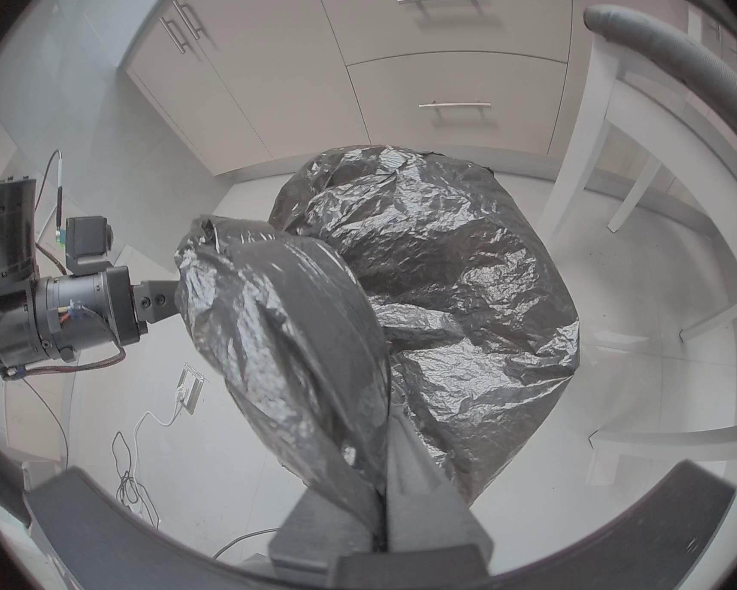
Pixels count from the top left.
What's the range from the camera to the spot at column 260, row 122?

53.6 cm.

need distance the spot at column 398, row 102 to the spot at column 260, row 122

43.3 cm.

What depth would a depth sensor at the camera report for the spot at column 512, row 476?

26.7 cm.

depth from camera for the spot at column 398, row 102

40.8 cm.

